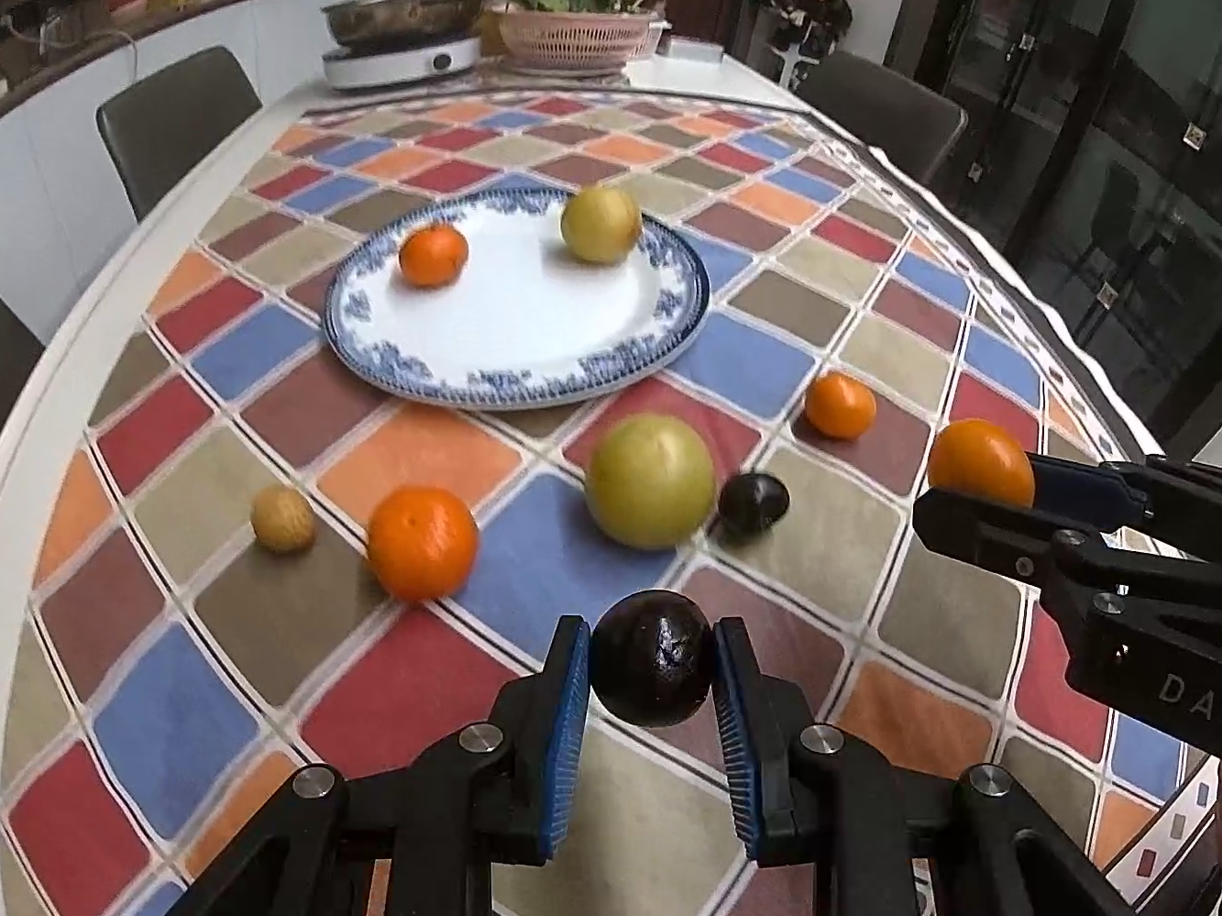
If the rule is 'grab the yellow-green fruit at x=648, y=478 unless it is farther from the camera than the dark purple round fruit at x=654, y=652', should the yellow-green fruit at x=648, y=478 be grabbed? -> no
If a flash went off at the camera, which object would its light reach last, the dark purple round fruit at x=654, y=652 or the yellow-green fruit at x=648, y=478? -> the yellow-green fruit
